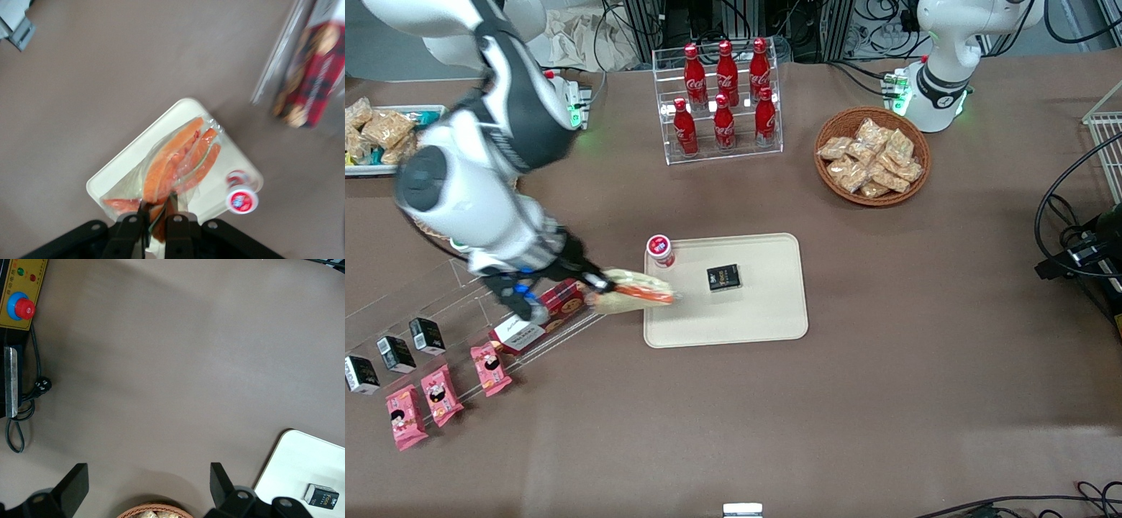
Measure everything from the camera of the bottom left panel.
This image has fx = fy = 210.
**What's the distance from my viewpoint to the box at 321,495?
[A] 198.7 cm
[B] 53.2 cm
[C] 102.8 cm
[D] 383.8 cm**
B

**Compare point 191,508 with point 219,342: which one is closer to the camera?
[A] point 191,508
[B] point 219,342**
B

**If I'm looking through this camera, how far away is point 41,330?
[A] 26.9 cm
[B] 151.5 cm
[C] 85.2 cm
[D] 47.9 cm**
D

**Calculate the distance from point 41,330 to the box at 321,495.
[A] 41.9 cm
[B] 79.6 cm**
B

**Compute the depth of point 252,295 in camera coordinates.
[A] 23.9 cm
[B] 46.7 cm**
B

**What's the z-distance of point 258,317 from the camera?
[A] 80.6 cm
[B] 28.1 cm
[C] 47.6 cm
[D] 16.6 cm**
C

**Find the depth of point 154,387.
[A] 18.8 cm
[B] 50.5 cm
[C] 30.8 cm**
B

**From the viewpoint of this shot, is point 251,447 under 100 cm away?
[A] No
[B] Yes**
B

